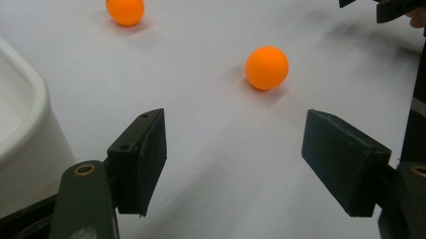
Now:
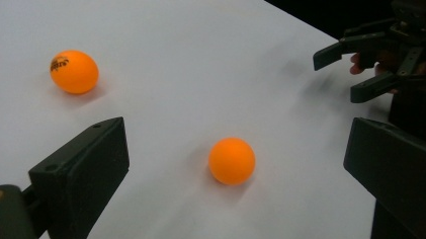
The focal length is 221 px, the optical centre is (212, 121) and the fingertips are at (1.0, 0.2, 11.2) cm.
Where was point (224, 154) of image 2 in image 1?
[260, 60]
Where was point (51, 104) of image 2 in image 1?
[106, 33]
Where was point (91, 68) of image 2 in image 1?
[138, 2]
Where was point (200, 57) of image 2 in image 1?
[230, 6]
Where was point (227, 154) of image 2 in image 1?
[263, 57]
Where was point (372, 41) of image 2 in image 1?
out of view
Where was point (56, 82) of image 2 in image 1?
[110, 13]
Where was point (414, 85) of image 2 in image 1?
out of view
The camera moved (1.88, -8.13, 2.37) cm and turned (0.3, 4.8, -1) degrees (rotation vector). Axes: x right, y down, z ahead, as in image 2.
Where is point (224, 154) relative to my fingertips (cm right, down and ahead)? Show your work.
Match in image 1: (260, 60)
Lens distortion: small
With the camera's turn undone = (260, 60) rotated by (-0.3, -4.8, 1) degrees = (242, 63)
Parallax in y = 63 - 154 = -91 px
Pixels from centre = 63 - 121 = -58 px
Depth = (focal length * move down - pixels from centre * move ahead) / parallax = (221 * (-8.13) - (-58) * 2.37) / (-91) = (-1796.73 - (-137.46)) / (-91) = -1659.27 / (-91) = 18.2 cm
Right of the camera = (x - centre x) * depth / focal length = (224 - 212) * 18.2 / 221 = 1.0 cm
Down from the camera = (y - centre y) * depth / focal length = (154 - 121) * 18.2 / 221 = 2.7 cm
From the fingertips = (right, down, depth) - fingertips = (1.0, 2.7, 18.2) - (1.0, 0.2, 11.2) = (0.0, 2.5, 7.0) cm
Between the fingers? no
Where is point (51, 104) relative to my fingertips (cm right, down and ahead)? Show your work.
Match in image 1: (106, 33)
Lens distortion: small
With the camera's turn undone = (106, 33) rotated by (-0.3, -4.8, 1) degrees = (84, 28)
Parallax in y = 28 - 104 = -76 px
Pixels from centre = 28 - 121 = -93 px
Depth = (focal length * move down - pixels from centre * move ahead) / parallax = (221 * (-8.13) - (-93) * 2.37) / (-76) = (-1796.73 - (-220.41)) / (-76) = -1576.32 / (-76) = 20.7 cm
Right of the camera ≈ -15.3 cm
Down from the camera ≈ -1.6 cm
From the fingertips = (right, down, depth) - fingertips = (-15.3, -1.6, 20.7) - (1.0, 0.2, 11.2) = (-16.3, -1.8, 9.5) cm
Between the fingers? no
